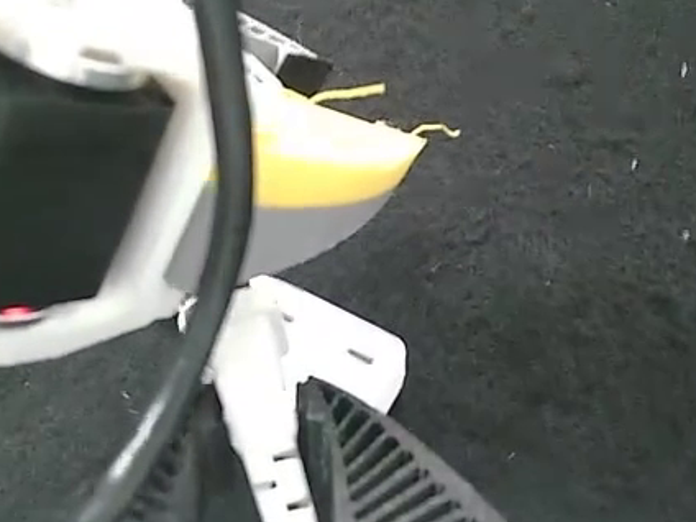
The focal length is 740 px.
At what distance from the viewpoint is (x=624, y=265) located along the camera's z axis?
0.208m

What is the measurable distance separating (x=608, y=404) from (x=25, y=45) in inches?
6.24

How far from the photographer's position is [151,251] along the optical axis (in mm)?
104

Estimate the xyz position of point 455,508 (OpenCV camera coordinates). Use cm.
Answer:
(1.4, 3.2, 9.5)

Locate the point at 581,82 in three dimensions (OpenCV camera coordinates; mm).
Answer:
(73, -55, 240)

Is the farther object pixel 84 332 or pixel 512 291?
pixel 512 291

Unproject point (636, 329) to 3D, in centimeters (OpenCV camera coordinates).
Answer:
(7.5, 1.8, 19.8)

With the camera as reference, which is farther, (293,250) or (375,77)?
(375,77)

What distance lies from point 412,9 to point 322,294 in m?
0.111

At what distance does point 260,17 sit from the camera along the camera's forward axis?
253mm

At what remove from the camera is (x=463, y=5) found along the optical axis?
0.257m

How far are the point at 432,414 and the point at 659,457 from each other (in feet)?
0.179

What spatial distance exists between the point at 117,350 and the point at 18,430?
0.031m

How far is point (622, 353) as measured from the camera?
0.638 feet

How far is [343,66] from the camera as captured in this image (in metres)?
0.243

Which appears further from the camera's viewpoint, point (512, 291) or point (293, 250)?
point (512, 291)

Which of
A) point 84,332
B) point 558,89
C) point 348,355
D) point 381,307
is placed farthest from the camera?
point 558,89

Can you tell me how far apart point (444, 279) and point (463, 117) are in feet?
0.188

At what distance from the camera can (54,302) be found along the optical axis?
10.0 centimetres

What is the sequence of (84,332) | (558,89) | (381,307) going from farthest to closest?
(558,89) → (381,307) → (84,332)

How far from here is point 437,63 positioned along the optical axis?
244 millimetres

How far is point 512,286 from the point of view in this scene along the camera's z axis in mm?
205

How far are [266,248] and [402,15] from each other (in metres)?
0.164
